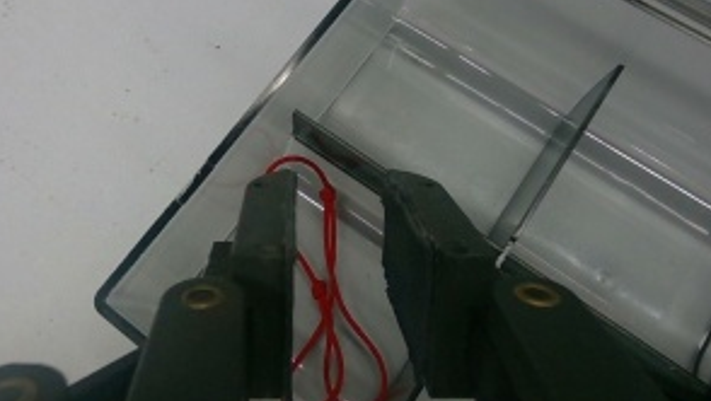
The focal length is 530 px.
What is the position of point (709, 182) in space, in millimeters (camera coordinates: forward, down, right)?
(157, -5, 98)

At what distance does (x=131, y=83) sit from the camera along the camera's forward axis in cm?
15.5

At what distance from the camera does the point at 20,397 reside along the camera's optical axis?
54 millimetres

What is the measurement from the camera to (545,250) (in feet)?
0.488

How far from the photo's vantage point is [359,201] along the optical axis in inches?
5.77

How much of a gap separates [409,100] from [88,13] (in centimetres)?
10.7

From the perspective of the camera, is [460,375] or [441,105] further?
[441,105]

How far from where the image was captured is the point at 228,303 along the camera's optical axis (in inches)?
2.65

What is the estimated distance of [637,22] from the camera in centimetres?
13.1

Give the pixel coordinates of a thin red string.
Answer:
(334, 230)

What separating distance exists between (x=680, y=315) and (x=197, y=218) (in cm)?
12.6

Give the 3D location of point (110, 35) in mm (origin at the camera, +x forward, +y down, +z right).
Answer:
(158, -53, -78)

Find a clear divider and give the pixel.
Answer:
[557,153]

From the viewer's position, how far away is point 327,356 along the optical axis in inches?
5.37

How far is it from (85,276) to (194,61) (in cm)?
7.2

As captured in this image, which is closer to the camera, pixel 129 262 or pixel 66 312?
pixel 129 262

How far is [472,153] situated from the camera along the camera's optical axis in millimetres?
155

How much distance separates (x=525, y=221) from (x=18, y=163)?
0.144 m

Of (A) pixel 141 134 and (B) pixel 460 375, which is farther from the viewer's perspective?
(A) pixel 141 134
